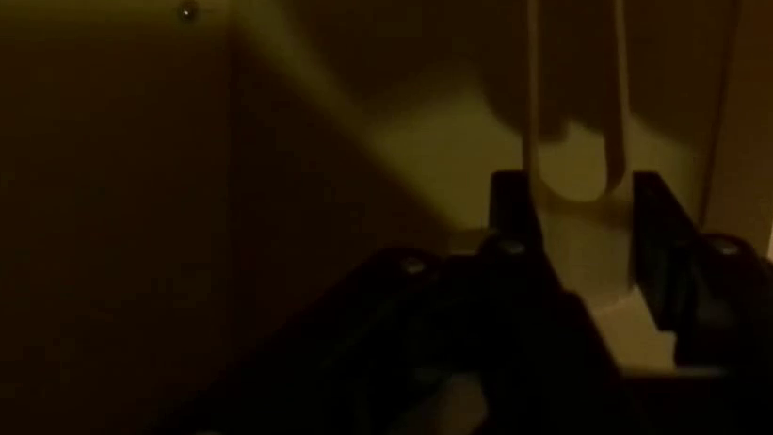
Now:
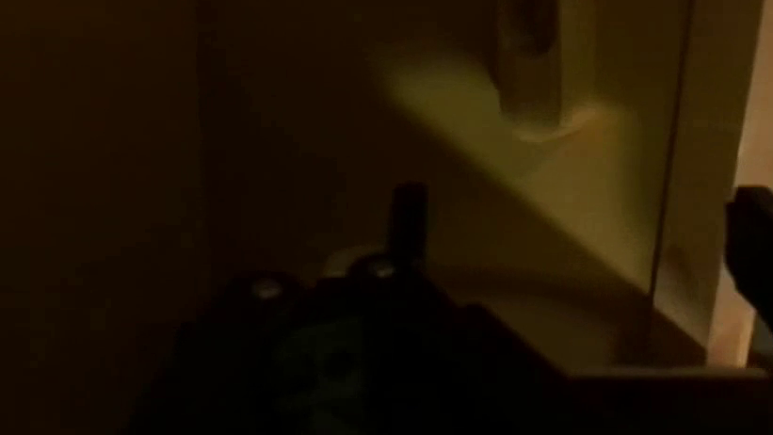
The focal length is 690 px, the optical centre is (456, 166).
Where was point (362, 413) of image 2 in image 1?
on the gripper
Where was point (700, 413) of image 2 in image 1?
on the gripper
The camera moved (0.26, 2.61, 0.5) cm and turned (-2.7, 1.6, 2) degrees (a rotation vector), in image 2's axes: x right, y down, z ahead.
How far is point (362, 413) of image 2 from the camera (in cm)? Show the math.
Same point in image 1: it moves with the camera, so can't triangulate
Estimated depth: about 11.7 cm
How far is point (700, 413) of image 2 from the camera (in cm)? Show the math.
Same point in image 1: it moves with the camera, so can't triangulate
Estimated depth: about 8.9 cm
